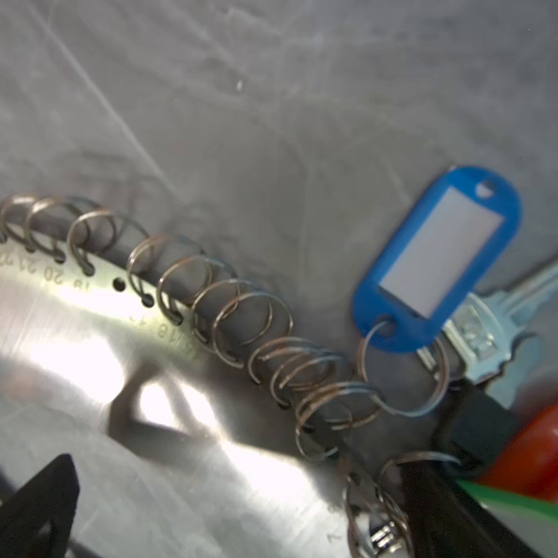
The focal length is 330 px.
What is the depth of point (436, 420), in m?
0.093
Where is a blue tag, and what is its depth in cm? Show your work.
Location: (456, 232)
Edge pixels: (398, 230), (472, 288)
Span in the image = sqrt((472 - 398)^2 + (288 - 230)^2) = 94 px
Actual span: about 2.3 cm
Depth = focal length * actual span / span in the image = 330 * 2.3 / 94 = 8.1 cm
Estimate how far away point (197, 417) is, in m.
0.105
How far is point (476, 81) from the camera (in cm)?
7.8
